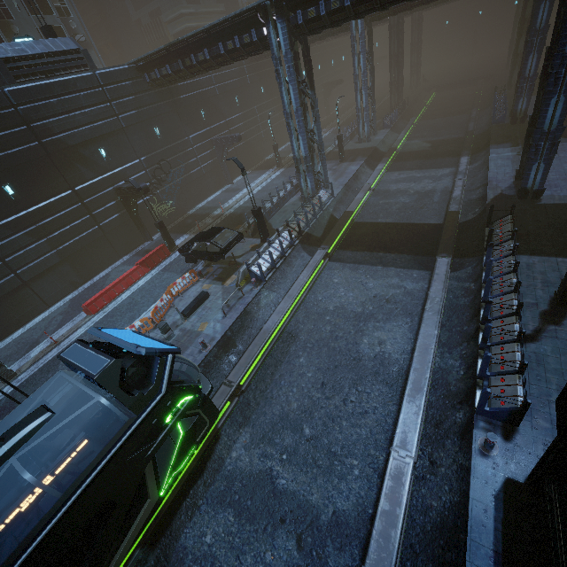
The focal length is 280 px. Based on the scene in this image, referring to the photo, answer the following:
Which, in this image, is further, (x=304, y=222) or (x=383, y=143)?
(x=383, y=143)

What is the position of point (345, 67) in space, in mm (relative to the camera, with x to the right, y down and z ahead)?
(12000, -42042, 55250)

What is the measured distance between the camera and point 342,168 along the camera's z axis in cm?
2739

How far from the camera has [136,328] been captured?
15.5 meters

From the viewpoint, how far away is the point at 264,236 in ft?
62.5

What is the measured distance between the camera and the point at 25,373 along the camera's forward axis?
1481cm

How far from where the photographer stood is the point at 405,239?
17.7m

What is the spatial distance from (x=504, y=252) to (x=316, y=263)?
29.0ft

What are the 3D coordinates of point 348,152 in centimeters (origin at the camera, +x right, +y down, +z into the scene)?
(710, -1424, 3089)

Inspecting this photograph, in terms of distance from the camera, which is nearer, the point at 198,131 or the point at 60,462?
the point at 60,462

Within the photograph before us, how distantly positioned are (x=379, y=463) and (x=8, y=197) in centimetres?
2413

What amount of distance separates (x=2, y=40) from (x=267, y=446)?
4071 centimetres

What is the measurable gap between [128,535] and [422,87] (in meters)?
66.2

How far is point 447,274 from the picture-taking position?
13461 millimetres

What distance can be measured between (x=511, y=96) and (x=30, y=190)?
1867 inches

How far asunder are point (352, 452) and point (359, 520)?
175 centimetres

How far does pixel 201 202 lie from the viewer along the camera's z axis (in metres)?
29.9

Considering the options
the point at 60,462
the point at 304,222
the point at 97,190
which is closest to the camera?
the point at 60,462

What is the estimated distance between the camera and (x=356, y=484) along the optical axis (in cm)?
857

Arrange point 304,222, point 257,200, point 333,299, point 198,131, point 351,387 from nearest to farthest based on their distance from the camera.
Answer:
point 351,387 → point 333,299 → point 304,222 → point 257,200 → point 198,131

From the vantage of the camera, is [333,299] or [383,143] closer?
[333,299]

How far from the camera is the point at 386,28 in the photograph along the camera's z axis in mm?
68750

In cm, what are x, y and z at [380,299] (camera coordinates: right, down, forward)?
(489, 78, 1429)
